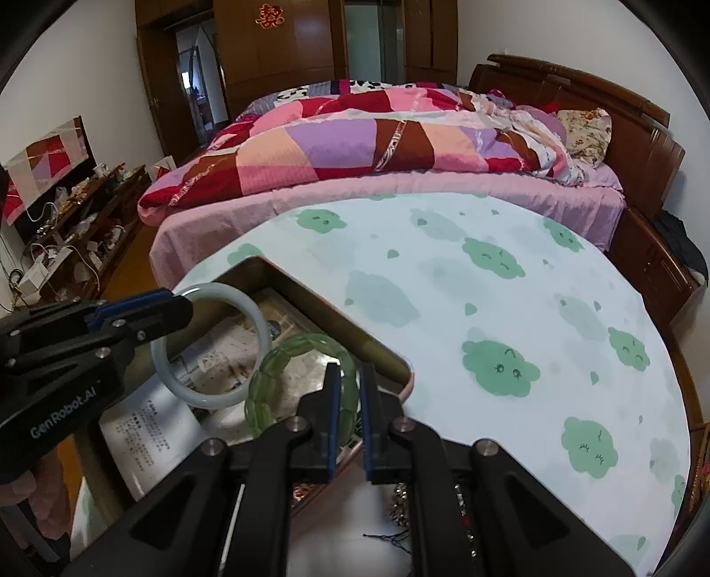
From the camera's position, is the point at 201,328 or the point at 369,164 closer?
the point at 201,328

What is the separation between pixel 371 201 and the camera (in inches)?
12.46

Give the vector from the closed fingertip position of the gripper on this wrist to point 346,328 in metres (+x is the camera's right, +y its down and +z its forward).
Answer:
(-0.001, -0.021, 0.035)

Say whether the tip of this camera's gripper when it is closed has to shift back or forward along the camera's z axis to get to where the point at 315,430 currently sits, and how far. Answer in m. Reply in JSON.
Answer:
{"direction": "back", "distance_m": 0.053}

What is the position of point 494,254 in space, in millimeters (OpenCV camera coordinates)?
(152, -50, 246)

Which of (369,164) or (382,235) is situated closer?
(382,235)

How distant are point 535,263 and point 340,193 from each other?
54.5cm

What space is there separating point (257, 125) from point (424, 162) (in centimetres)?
61.8

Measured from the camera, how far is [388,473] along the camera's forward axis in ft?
0.203

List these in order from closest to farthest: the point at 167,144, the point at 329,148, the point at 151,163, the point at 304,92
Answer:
the point at 329,148 < the point at 304,92 < the point at 151,163 < the point at 167,144

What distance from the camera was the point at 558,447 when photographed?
0.127 meters

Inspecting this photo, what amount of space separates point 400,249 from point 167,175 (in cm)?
84.7

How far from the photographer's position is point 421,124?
0.719m

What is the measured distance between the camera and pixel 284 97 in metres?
1.322

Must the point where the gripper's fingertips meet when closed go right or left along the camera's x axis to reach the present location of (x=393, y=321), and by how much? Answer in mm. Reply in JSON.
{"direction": "right", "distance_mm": 36}

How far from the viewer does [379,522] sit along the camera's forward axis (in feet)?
0.388

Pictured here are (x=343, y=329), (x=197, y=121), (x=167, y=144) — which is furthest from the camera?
(x=197, y=121)

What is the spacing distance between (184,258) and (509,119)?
1.436 metres

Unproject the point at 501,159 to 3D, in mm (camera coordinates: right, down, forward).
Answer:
(528, -490, 720)

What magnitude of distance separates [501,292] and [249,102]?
3.239m

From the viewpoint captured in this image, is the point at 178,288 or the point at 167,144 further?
the point at 167,144

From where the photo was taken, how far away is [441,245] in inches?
10.22

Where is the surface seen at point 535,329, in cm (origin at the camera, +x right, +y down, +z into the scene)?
(16.0, 2.2, 19.0)

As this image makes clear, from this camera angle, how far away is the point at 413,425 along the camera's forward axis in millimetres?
75

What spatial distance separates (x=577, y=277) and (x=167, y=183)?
985 mm

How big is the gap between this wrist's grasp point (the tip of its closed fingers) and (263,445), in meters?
0.067

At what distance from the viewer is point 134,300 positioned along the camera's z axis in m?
0.118
